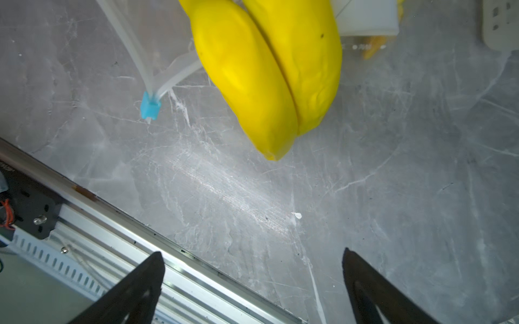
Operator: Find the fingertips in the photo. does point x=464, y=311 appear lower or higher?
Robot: lower
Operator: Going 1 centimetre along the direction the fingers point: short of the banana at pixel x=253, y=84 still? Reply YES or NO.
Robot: YES
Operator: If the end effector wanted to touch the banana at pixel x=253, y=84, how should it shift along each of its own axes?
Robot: 1 millimetre left, then 79 millimetres up, then 24 millimetres forward
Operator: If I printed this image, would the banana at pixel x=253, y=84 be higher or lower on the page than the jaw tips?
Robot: higher
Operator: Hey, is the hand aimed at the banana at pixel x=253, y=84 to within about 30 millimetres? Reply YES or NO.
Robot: NO
